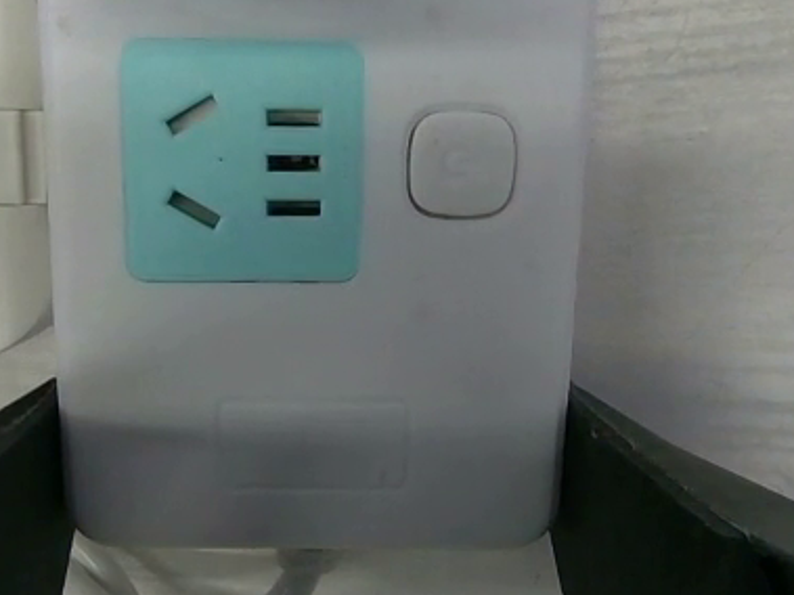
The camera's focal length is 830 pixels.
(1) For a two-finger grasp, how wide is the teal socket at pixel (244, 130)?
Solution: 3.3 centimeters
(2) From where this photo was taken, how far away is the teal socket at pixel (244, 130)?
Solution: 11.3 centimeters
